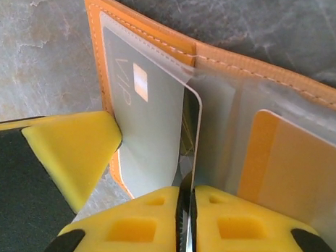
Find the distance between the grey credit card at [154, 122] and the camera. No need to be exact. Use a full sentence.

From where the picture was taken, the grey credit card at [154, 122] is about 100mm away.

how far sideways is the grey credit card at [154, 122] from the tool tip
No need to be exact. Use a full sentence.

With respect to the gripper tips, the lateral displacement of the grey credit card at [154, 122] is 12mm left.

